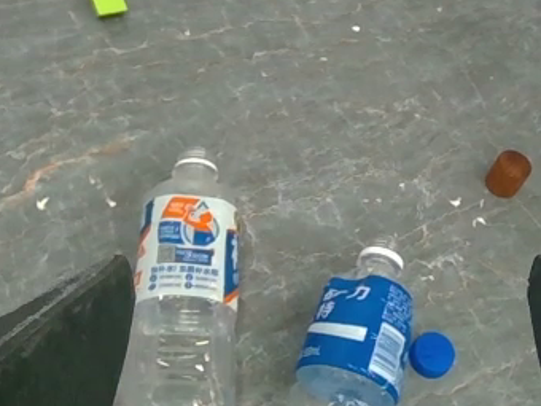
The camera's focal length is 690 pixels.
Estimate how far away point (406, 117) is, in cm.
60.0
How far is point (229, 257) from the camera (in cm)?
42.7
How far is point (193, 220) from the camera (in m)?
0.428
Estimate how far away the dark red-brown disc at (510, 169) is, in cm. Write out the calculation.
Physical size ≈ 4.1 cm
Endpoints: (493, 195), (521, 153)
Size in the image = √((521 - 493)² + (195 - 153)²) = 50 px
Depth = focal length · physical size / size in the image = 690 · 4.1 / 50 = 56.6 cm
